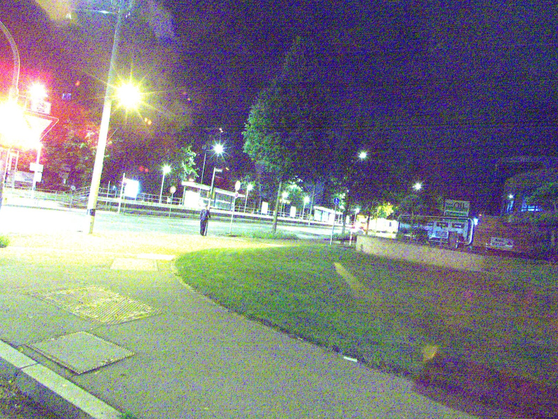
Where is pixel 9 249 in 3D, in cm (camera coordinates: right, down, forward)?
(-641, 92, 809)

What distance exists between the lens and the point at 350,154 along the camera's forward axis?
37.0m

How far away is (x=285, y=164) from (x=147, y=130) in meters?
59.7

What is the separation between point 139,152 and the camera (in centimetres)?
6220

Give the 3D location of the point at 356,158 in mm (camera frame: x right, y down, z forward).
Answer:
(7858, -5011, 35770)

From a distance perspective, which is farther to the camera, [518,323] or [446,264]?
[446,264]

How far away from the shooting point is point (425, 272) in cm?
661

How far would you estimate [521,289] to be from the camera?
6.21 meters

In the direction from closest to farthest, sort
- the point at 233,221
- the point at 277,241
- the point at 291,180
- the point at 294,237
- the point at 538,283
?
the point at 538,283 < the point at 277,241 < the point at 294,237 < the point at 291,180 < the point at 233,221

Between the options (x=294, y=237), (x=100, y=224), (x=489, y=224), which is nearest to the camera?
(x=100, y=224)

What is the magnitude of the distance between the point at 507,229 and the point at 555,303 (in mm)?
59699

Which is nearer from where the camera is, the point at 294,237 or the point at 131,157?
the point at 294,237

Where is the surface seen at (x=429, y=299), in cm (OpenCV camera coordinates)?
(233, 135, 548)

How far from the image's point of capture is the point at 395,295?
5652mm

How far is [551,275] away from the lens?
891cm

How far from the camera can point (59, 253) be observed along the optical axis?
327 inches

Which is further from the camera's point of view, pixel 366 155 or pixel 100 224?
pixel 366 155

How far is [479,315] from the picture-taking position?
5.09 m

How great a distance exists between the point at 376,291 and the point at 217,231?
20.7 m

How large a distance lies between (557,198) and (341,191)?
2703cm

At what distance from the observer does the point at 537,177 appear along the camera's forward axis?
47544 mm

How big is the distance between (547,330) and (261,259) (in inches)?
207

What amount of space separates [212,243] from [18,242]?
703 centimetres
